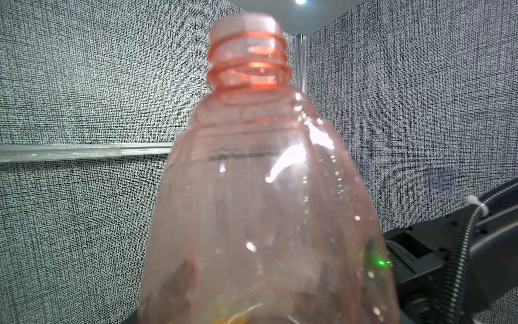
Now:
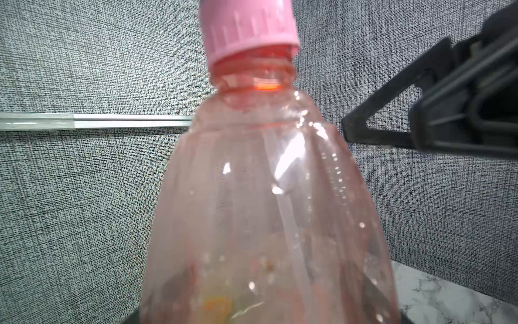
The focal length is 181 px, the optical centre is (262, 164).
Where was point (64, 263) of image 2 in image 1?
[101, 275]
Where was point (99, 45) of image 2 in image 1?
[144, 83]
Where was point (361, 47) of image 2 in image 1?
[376, 79]
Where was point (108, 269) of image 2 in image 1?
[137, 282]
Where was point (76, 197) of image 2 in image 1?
[116, 215]
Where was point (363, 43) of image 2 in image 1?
[378, 76]
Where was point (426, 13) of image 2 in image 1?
[440, 52]
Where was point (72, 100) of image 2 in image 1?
[120, 130]
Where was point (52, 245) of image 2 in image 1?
[93, 257]
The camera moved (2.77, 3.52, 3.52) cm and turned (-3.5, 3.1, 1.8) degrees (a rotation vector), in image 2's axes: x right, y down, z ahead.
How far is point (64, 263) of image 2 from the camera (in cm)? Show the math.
In image 1: (101, 275)
Lens distortion: small, but non-square pixels can throw off triangulation
Depth by eye ≈ 39.7 cm
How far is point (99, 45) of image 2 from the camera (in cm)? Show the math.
In image 1: (144, 83)
Lens distortion: small, but non-square pixels can throw off triangulation
Depth by eye ≈ 40.0 cm
